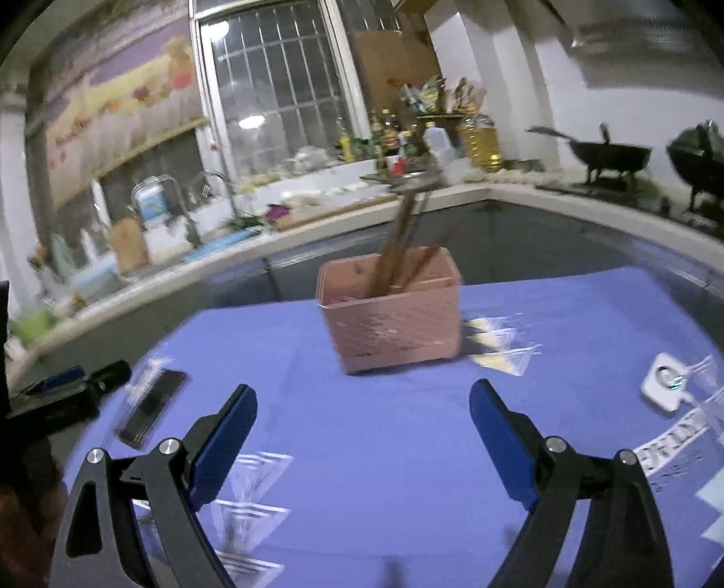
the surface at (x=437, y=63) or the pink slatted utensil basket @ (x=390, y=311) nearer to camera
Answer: The pink slatted utensil basket @ (x=390, y=311)
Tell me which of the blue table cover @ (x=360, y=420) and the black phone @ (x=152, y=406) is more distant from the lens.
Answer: The black phone
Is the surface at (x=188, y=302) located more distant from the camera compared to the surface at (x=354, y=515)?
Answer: Yes
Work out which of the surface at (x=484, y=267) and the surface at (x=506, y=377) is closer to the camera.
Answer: The surface at (x=506, y=377)
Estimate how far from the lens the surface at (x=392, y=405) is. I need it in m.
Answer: Approximately 0.309 m
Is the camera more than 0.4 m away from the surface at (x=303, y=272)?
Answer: Yes
